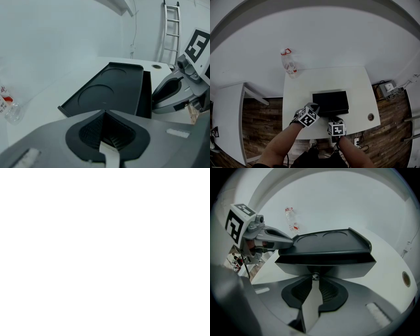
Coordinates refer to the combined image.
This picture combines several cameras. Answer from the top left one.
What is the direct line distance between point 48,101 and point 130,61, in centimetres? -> 53.6 centimetres
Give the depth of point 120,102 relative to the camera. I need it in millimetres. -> 134 millimetres
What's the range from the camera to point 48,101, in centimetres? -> 23.2 centimetres
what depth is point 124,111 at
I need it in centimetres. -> 12.1 centimetres
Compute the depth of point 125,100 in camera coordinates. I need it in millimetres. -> 136 millimetres
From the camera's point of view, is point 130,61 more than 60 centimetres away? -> Nope
